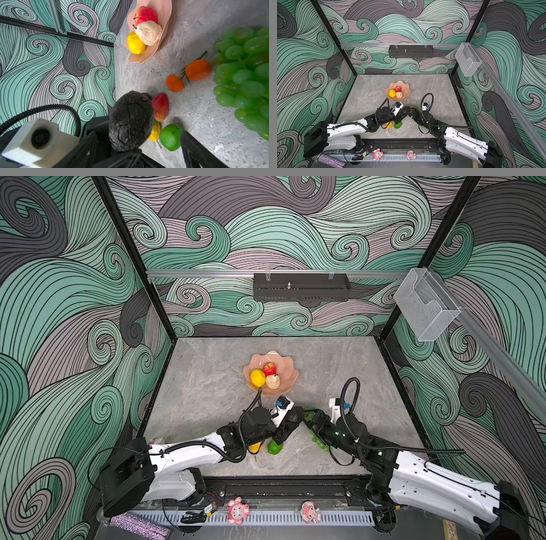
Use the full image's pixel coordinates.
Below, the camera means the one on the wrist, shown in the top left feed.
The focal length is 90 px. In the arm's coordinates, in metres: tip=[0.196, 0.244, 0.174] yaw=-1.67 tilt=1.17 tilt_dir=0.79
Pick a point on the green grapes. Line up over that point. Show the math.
Green grapes: pixel (244, 79)
Going straight down, the gripper lands at: (141, 135)
Gap right in the picture ≈ 0.054 m
Gap up in the picture ≈ 0.055 m
Picture right, in the arm's axes = (cos(yaw), sin(yaw)) = (cos(-1.67), sin(-1.67)) = (-0.099, -0.995)
Picture up, in the arm's axes = (-sin(yaw), cos(yaw)) = (0.995, -0.099)
Move = gap right * picture right + gap up * picture up = 0.054 * (-0.099, -0.995) + 0.055 * (0.995, -0.099) = (0.049, -0.059) m
Target = tip + move = (0.196, 0.244) + (0.049, -0.059) = (0.245, 0.185) m
Length of the move = sqrt(0.049^2 + (-0.059)^2) = 0.077 m
Already lined up (within 0.02 m)? 0.077 >= 0.02, so no
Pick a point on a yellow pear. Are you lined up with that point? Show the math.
Yellow pear: pixel (154, 133)
Going straight down, the gripper lands at: (141, 135)
Gap right in the picture ≈ -0.139 m (measured in the arm's xy plane; from this camera angle, the point appears right of the landing spot)
Gap up in the picture ≈ -0.058 m (measured in the arm's xy plane; from this camera angle, the point appears above the landing spot)
Picture right, in the arm's axes = (cos(yaw), sin(yaw)) = (cos(-1.67), sin(-1.67)) = (-0.099, -0.995)
Picture up, in the arm's axes = (-sin(yaw), cos(yaw)) = (0.995, -0.099)
Move = gap right * picture right + gap up * picture up = -0.139 * (-0.099, -0.995) + (-0.058) * (0.995, -0.099) = (-0.044, 0.144) m
Target = tip + move = (0.196, 0.244) + (-0.044, 0.144) = (0.152, 0.388) m
Length of the move = sqrt((-0.044)^2 + 0.144^2) = 0.151 m
Lined up (within 0.02 m)? 0.151 >= 0.02, so no
